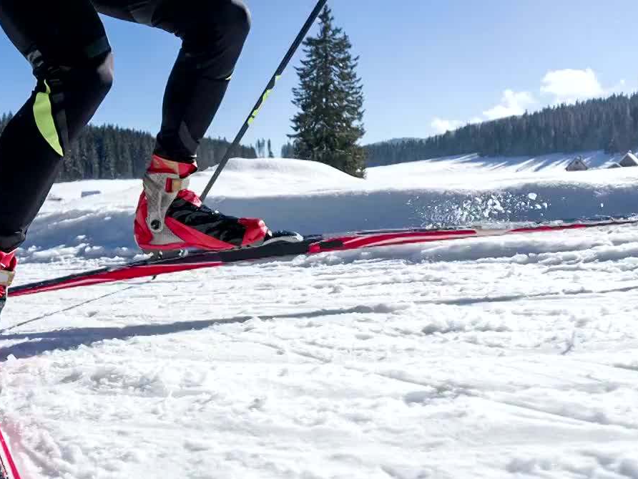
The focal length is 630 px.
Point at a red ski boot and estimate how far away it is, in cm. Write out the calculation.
Location: (189, 215)
Endpoints: (141, 197), (301, 240)
Size in pixels = √((301 - 141)² + (240 - 197)²) = 166 px
Actual size ≈ 35.0 cm
Distance from the camera = focal length × actual size / size in pixels = 630 × 35.0 / 166 = 132.8 cm
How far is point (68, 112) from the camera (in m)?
0.990
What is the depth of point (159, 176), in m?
1.320
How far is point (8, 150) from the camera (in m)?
0.969
